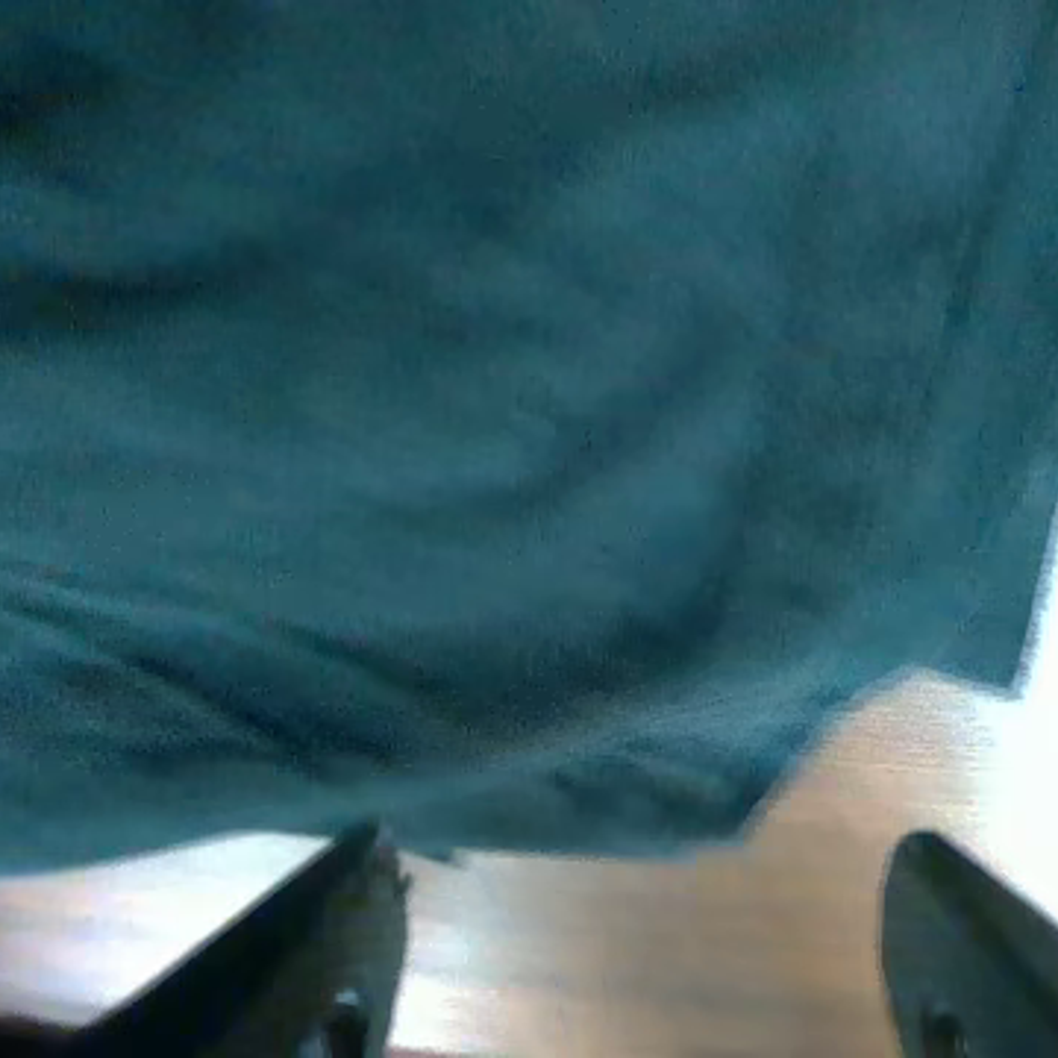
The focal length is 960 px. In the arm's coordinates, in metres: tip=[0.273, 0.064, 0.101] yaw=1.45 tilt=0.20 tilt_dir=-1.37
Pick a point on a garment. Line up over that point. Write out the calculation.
Garment: at (404, 392)
Going straight down, the gripper lands at: (751, 439)
Error right in the picture ≈ -0.073 m
Error up in the picture ≈ 0.005 m
Picture right, in the arm's axes = (cos(yaw), sin(yaw)) = (cos(1.45), sin(1.45)) = (0.121, 0.993)
Picture up, in the arm's axes = (-sin(yaw), cos(yaw)) = (-0.993, 0.121)
Move = error right × picture right + error up × picture up = -0.073 × (0.121, 0.993) + 0.005 × (-0.993, 0.121) = (-0.014, -0.072) m
Target = tip + move = (0.273, 0.064) + (-0.014, -0.072) = (0.259, -0.008) m
Distance to move = √((-0.014)² + (-0.072)²) = 0.073 m
Lined up before moving (within 0.02 m)? 0.073 ≥ 0.02, so no
